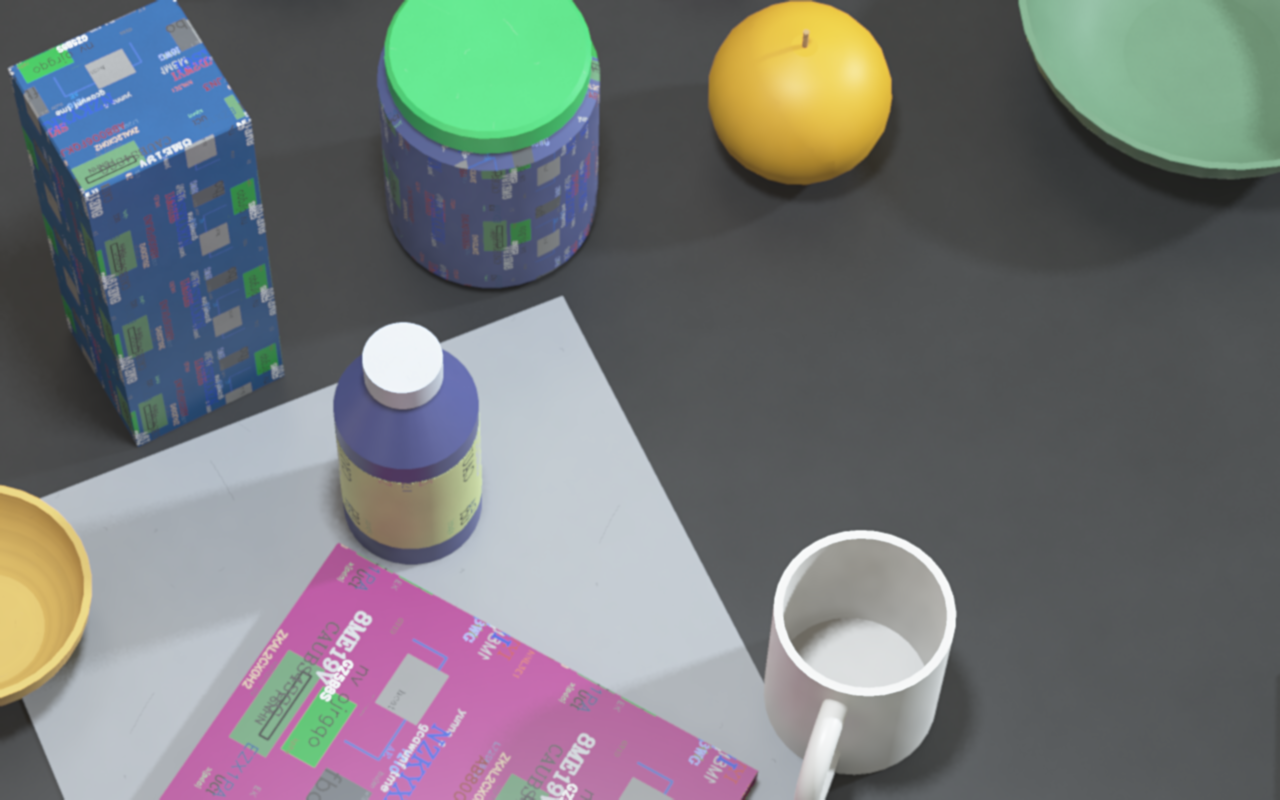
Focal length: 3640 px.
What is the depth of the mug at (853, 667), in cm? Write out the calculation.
Real size ≈ 6.7 cm
Endpoints: (767, 657), (942, 679)
Apparent size = √((942 − 767)² + (679 − 657)²) = 176 px
Distance = focal length × real size / apparent size = 3640 × 6.7 / 176 = 138.6 cm
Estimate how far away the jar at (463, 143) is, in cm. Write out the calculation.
Real size ≈ 8.7 cm
Endpoints: (382, 143), (597, 143)
Apparent size = 597 − 382 = 215 px
Distance = focal length × real size / apparent size = 3640 × 8.7 / 215 = 147.3 cm
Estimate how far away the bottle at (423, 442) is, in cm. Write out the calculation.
Real size ≈ 5.5 cm
Endpoints: (337, 448), (479, 439)
Apparent size = √((479 − 337)² + (448 − 439)²) = 142 px
Distance = focal length × real size / apparent size = 3640 × 5.5 / 142 = 141.0 cm
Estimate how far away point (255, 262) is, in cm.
142.0
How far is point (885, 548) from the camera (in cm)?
139.6
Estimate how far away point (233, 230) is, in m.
1.391
